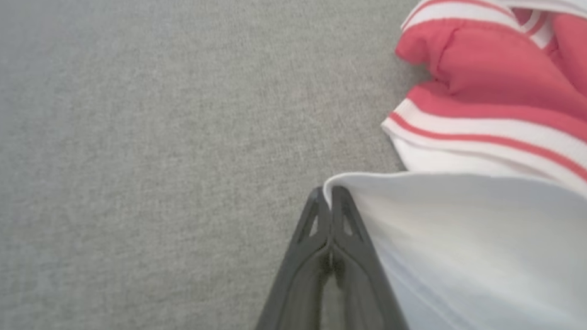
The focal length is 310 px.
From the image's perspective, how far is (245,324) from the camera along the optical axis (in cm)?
9.6

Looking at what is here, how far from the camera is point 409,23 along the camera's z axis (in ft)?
0.426

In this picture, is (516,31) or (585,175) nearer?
(585,175)

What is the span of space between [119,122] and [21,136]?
1.77 inches

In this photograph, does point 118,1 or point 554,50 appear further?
point 118,1

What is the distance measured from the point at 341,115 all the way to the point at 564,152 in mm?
81

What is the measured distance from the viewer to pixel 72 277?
10.9 centimetres

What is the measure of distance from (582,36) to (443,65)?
0.244 feet

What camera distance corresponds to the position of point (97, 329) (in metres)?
0.099

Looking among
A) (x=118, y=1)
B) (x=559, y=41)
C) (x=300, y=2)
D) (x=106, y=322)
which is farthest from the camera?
(x=118, y=1)

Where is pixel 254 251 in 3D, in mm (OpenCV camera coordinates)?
(-13, 30, 107)

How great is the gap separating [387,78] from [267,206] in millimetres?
84

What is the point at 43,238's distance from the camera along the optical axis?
11.7 centimetres

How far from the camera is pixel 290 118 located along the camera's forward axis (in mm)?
136

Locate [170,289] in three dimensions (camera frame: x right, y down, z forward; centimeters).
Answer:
(-3.9, 4.0, 10.3)

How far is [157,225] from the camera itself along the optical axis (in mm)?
115

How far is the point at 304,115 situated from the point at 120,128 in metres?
0.081

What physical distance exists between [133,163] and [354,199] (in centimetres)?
9.1

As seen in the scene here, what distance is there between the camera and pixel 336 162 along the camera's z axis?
121mm

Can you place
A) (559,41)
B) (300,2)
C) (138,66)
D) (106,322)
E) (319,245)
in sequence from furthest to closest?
(300,2) → (138,66) → (559,41) → (106,322) → (319,245)

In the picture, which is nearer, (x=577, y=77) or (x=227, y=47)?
(x=577, y=77)

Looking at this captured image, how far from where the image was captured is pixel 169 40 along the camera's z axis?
17.7 cm

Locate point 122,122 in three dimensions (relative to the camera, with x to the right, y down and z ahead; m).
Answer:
(-0.075, -0.019, 0.145)
